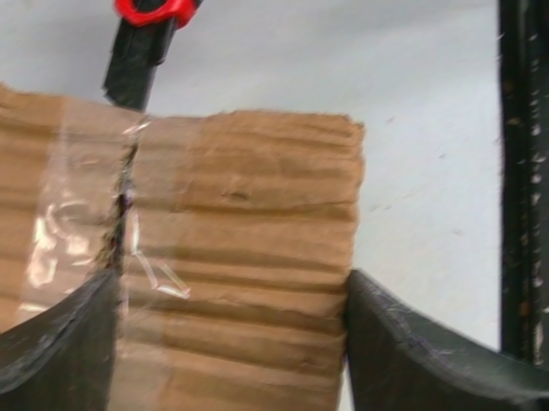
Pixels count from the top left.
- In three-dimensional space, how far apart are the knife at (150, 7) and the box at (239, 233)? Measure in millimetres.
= 89
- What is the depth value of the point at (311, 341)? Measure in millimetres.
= 131
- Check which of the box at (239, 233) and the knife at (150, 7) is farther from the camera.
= knife
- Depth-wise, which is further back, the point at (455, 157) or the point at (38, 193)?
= point at (455, 157)
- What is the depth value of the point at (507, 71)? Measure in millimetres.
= 355
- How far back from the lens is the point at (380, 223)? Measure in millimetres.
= 348
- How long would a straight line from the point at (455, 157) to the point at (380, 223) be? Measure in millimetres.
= 69
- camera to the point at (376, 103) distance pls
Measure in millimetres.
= 370
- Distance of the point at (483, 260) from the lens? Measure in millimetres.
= 326
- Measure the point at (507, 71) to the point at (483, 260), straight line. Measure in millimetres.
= 137
